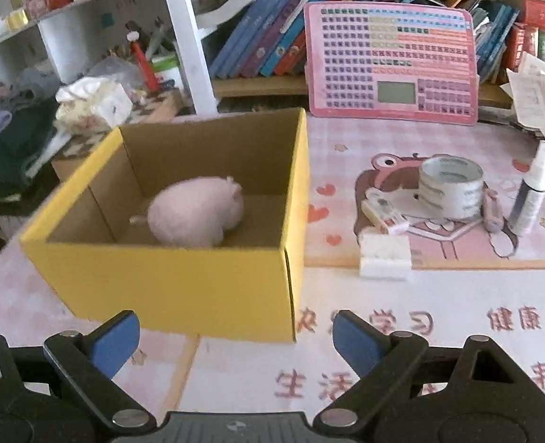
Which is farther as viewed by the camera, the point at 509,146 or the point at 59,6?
the point at 59,6

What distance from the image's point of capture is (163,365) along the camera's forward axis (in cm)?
28.7

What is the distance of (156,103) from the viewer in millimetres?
650

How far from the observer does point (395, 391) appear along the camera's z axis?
0.065m

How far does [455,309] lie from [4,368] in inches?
13.46

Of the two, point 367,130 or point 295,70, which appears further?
point 295,70

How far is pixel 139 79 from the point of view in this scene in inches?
26.67

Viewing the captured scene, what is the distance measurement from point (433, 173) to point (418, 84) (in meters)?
0.236

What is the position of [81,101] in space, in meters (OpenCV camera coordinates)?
(-0.343, -0.224, 0.551)

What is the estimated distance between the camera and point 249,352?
0.293 metres

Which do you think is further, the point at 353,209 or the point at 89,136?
the point at 89,136

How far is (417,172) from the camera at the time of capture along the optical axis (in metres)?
0.465

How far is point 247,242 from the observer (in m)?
0.394

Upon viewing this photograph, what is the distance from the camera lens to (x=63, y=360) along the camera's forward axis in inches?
2.72

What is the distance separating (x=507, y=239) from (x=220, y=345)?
0.344 metres

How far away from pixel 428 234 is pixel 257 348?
22.8 centimetres

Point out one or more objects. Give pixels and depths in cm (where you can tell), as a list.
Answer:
- table mat (436, 338)
- pink checked bench (341, 139): 55.3 cm

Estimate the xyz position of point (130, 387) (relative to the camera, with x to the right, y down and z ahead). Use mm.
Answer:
(-124, 149, 271)
